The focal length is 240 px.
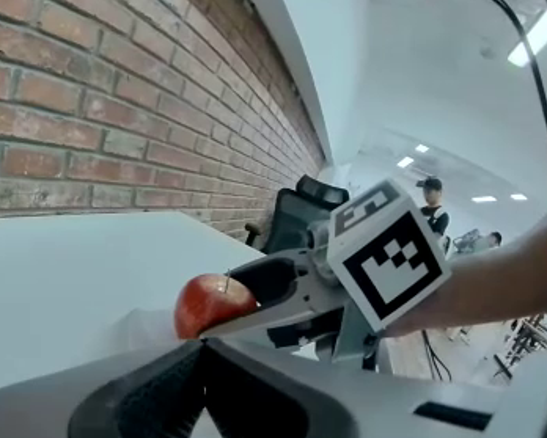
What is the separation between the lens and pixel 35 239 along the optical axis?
0.213 metres

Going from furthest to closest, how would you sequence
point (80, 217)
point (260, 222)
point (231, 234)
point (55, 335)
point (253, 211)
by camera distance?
point (260, 222) → point (253, 211) → point (231, 234) → point (80, 217) → point (55, 335)

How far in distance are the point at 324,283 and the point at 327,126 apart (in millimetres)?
1650

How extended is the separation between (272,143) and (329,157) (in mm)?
1756

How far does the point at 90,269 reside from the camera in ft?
0.743

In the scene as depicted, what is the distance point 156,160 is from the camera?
49.2 centimetres

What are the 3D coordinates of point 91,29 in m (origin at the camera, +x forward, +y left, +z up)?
(0.245, 0.255, 0.311)

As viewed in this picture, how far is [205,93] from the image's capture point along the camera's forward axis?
565 millimetres

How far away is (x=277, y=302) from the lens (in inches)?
6.32

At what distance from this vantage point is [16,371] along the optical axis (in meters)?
0.079

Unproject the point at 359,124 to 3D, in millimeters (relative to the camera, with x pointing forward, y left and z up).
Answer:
(3090, -1146, 1215)

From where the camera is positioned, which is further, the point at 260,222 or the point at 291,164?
the point at 291,164

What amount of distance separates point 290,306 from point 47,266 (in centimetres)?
26.7

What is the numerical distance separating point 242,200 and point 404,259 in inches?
38.05

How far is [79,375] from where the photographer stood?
2.13 inches

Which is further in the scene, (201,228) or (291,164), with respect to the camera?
(291,164)

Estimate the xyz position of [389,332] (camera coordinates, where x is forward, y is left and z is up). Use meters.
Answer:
(0.177, -0.095, -0.086)

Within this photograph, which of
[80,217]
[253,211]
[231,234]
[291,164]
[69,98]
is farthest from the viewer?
[291,164]

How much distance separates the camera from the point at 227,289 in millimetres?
185

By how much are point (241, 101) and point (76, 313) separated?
761mm

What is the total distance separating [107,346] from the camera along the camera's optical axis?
148 mm

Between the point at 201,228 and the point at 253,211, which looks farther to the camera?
the point at 253,211

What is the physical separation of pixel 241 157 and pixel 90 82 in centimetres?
63.6
